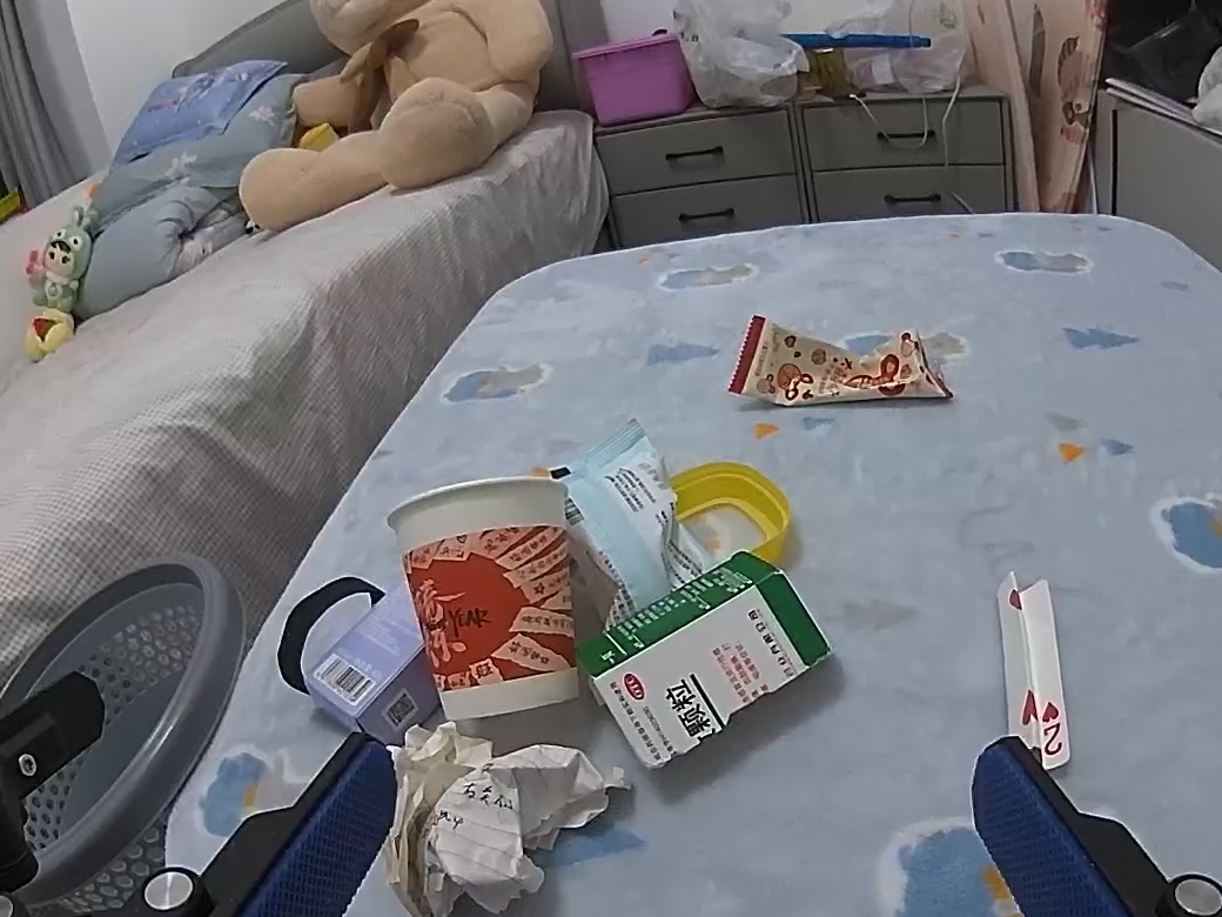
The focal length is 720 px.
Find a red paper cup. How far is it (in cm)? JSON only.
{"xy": [491, 598], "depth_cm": 24.3}
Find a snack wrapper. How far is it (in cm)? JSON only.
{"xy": [838, 363], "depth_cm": 42.3}
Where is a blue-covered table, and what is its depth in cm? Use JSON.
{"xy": [1214, 410], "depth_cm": 34.6}
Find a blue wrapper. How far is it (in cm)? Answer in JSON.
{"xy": [626, 516], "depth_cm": 29.3}
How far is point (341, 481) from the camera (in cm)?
74.4
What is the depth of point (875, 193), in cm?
146.1
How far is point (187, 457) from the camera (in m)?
0.54
